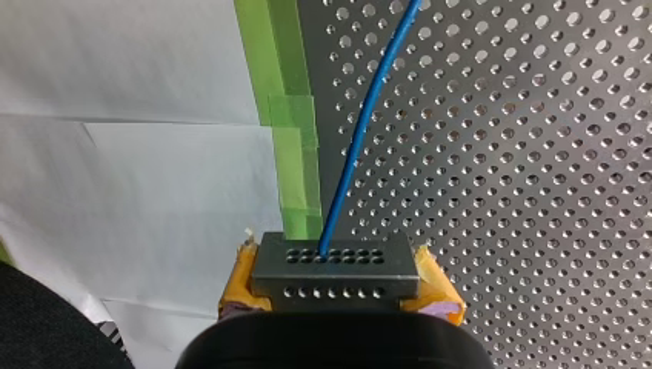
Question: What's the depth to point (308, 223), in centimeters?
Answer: 44.3 cm

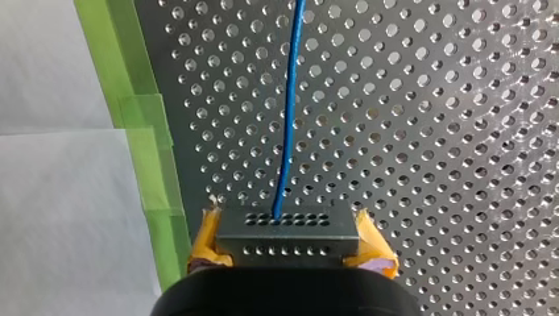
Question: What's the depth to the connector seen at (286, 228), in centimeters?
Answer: 11.6 cm

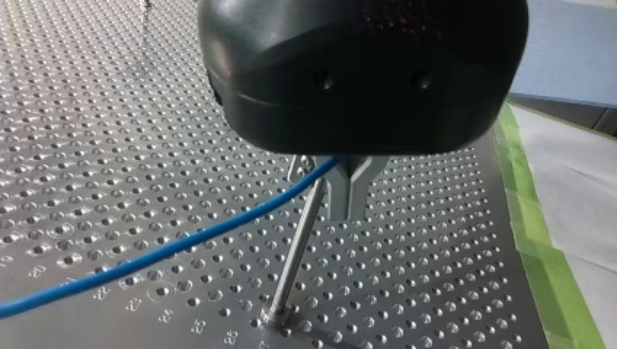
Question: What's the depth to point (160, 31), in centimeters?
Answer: 61.2 cm

